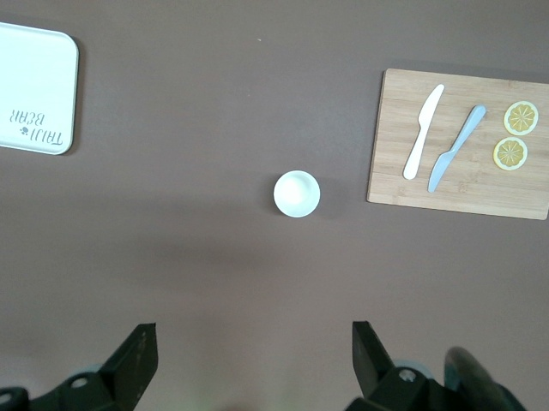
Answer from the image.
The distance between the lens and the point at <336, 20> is 59 cm.
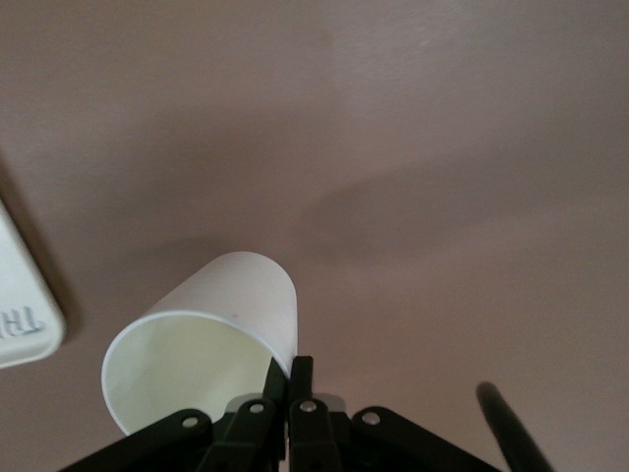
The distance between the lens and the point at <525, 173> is 29 cm.
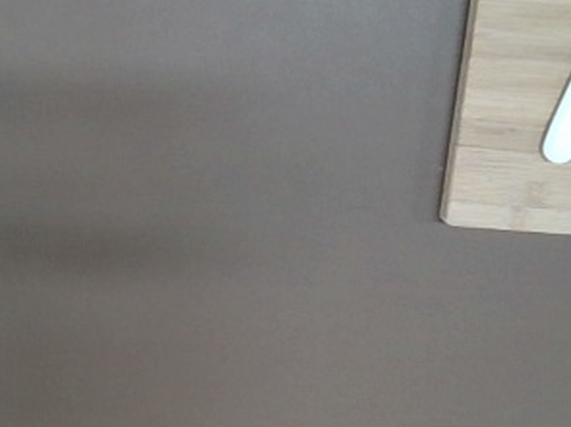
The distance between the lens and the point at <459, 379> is 56 cm.
